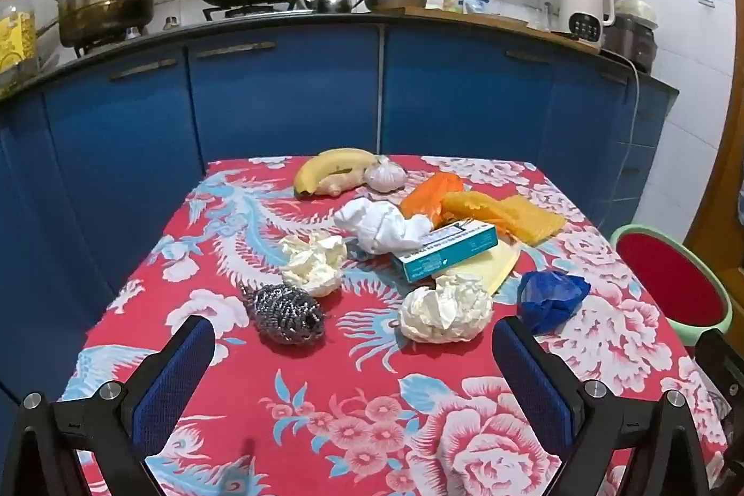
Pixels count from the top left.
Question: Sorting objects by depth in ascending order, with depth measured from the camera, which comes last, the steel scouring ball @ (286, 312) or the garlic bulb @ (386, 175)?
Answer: the garlic bulb

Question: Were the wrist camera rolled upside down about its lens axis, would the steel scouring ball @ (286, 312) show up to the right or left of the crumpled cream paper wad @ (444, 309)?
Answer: right

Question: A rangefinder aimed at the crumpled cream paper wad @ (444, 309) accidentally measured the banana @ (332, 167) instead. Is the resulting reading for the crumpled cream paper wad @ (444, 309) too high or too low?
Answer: too high

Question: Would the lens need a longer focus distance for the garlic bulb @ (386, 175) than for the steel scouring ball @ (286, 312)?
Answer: yes

